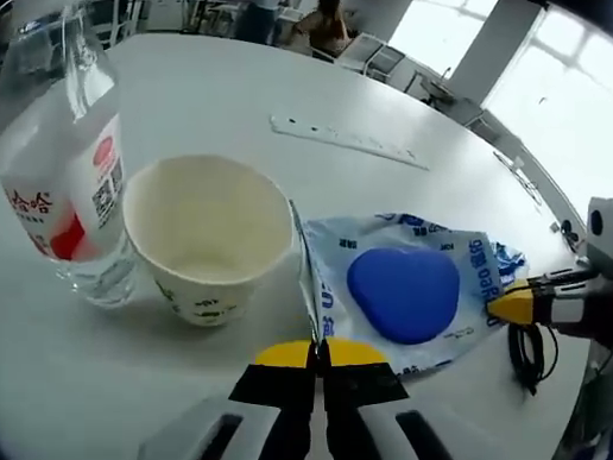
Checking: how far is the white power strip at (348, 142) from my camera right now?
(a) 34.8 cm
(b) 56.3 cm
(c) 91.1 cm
(a) 34.8 cm
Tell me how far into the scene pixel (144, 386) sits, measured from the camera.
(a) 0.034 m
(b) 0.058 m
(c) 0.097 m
(c) 0.097 m
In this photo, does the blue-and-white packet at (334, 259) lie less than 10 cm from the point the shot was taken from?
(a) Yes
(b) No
(b) No
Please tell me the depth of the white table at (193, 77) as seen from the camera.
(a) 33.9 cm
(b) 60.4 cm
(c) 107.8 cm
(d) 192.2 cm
(a) 33.9 cm
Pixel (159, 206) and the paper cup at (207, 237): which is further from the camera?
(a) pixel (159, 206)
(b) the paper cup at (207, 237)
(b) the paper cup at (207, 237)
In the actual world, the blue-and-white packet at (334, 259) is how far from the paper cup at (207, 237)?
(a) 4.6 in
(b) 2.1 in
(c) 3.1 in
(c) 3.1 in
